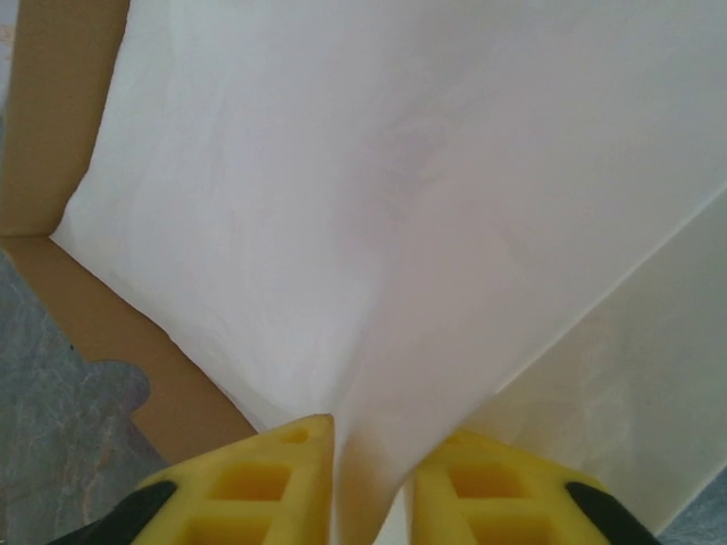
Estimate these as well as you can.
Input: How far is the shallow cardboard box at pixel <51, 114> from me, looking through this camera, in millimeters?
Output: Around 194 millimeters.
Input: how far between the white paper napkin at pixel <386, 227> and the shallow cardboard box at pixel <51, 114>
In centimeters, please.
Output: Around 16.6 centimeters.
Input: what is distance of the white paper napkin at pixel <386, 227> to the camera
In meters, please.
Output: Around 0.134 meters.
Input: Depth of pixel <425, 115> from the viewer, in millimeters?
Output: Around 121 millimeters.
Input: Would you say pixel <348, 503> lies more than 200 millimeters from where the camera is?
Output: No.
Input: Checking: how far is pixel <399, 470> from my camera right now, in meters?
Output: Around 0.083 meters.
